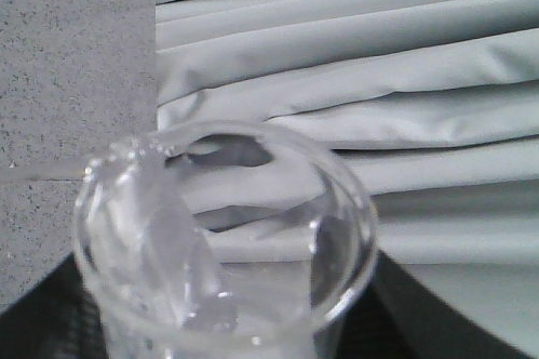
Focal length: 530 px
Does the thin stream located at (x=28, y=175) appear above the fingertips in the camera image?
Yes.
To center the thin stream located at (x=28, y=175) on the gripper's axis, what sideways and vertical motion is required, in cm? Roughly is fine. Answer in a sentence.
The in-plane displacement from the gripper axis to the thin stream located at (x=28, y=175) amounts to 14 centimetres left and 10 centimetres down.
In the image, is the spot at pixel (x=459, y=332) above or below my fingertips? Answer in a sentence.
The spot at pixel (x=459, y=332) appears below the fingertips in the image.
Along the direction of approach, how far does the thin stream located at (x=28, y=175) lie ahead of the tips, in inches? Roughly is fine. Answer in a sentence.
In the pointing direction, the distance still to close between the jaws and the thin stream located at (x=28, y=175) is 9 inches.
